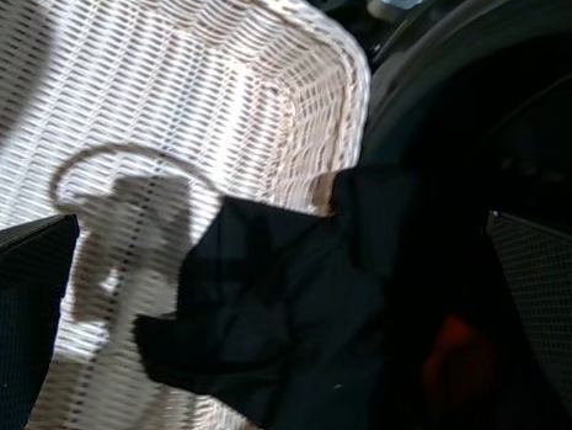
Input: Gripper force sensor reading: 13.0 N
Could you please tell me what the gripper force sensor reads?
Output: The gripper force sensor reads 13.0 N.
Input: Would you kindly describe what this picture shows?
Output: A black piece of fabric hangs over the edge of a pale woven basket beside a dark rounded opening with something red inside, with gripper fingers visible at both sides.
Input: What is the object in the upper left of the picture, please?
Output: It is a pale woven basket.
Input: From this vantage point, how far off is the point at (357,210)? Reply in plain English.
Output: In this image, the depth of the point at (357,210) is roughly 290 mm.
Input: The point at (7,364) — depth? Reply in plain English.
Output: The depth of the point at (7,364) is 78 mm.
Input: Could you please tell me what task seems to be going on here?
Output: Moving laundry
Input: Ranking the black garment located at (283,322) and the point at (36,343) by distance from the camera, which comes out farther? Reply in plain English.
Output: Depth comparison of the black garment located at (283,322) and the point at (36,343): the farther is the black garment located at (283,322).
